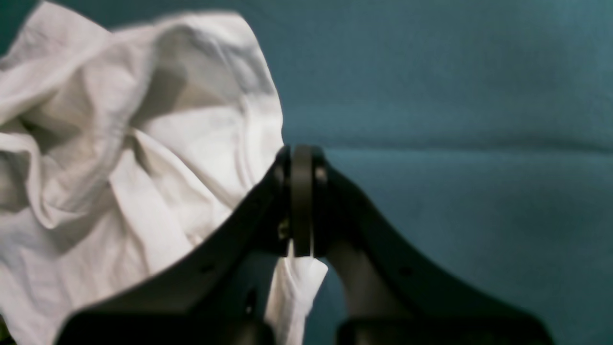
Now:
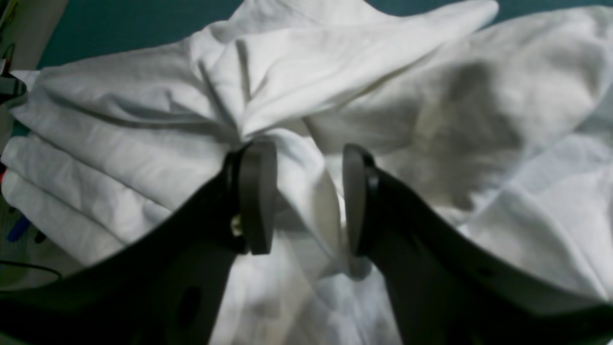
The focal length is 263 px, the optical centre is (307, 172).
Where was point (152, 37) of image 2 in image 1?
out of view
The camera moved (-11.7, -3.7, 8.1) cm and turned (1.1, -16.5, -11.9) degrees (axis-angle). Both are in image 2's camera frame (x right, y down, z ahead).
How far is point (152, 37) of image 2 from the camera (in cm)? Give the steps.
In image 1: out of view, so can't triangulate
Estimated depth ≈ 29.8 cm
